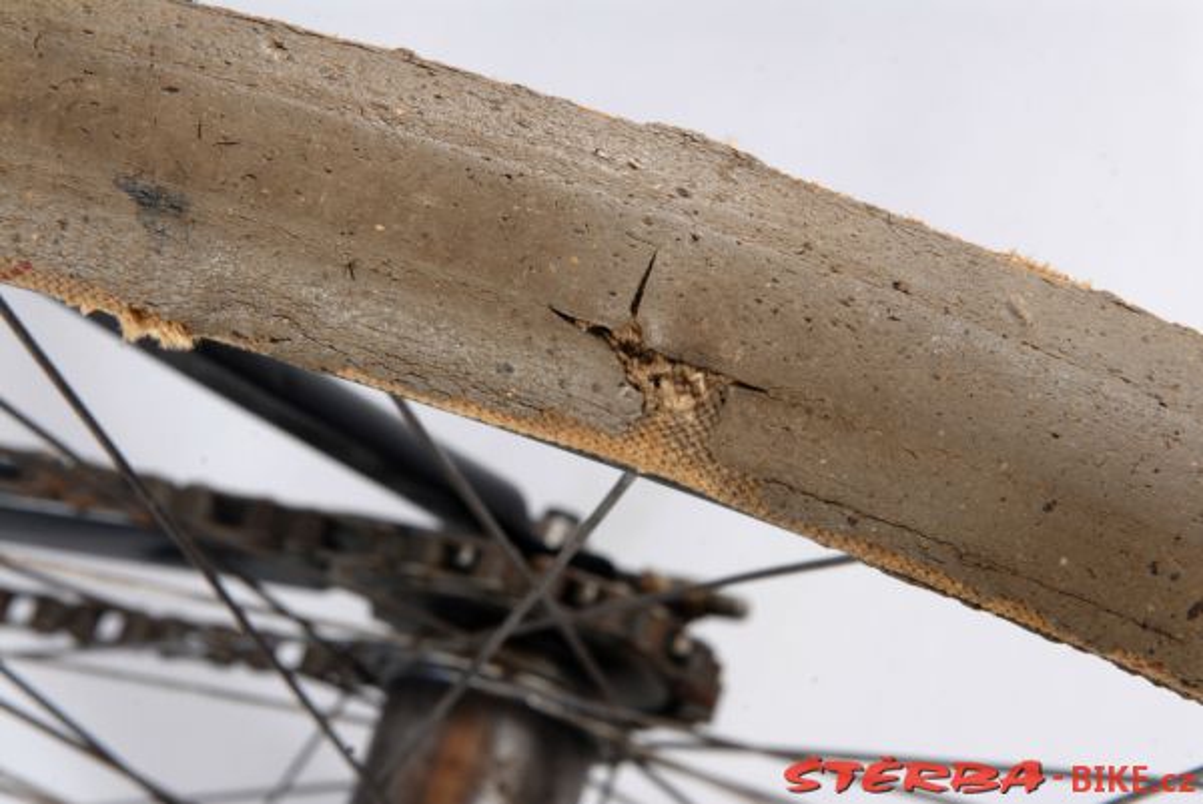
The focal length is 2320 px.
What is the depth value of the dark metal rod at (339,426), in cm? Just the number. 52.4
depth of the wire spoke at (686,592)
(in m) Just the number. 0.421
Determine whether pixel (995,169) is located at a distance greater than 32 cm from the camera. Yep.
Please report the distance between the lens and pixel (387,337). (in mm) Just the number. 352
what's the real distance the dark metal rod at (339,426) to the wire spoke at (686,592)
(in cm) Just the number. 13.0
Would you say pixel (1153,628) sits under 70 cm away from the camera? Yep.
